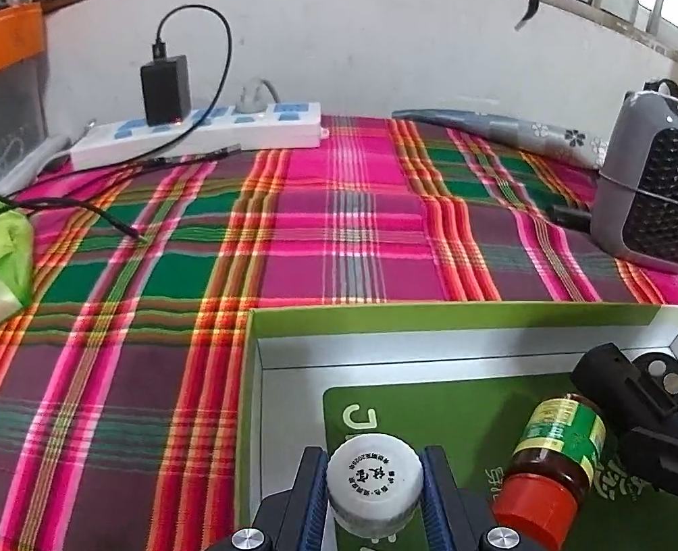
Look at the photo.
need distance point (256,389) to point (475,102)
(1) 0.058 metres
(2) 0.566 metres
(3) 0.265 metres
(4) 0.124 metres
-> 2
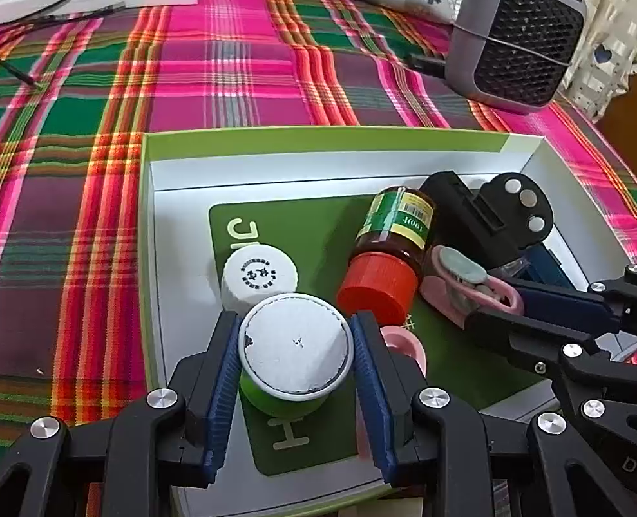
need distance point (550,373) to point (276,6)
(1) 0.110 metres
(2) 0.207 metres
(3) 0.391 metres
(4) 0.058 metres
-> 3
